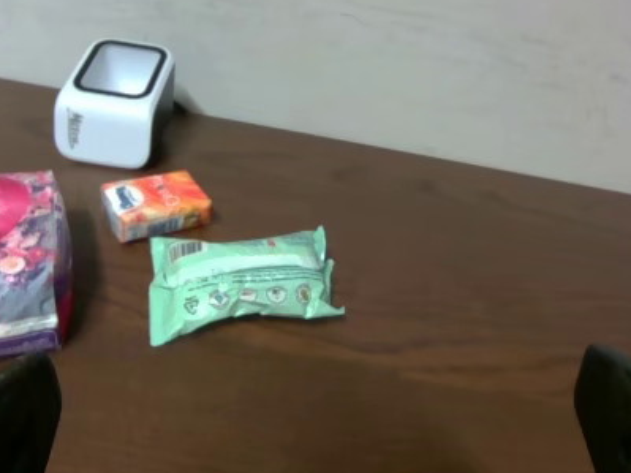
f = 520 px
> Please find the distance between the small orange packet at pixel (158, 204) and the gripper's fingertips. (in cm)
32.0 centimeters
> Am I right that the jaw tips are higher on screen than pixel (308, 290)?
no
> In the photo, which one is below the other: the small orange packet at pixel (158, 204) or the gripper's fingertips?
the gripper's fingertips
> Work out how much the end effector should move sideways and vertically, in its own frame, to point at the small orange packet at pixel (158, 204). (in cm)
11.7 centimeters to the left; 8.8 centimeters down
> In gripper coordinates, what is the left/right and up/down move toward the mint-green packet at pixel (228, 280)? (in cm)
5.2 centimeters to the left; 10.2 centimeters down
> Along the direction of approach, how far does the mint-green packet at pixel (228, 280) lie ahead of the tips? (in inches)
7.9 inches
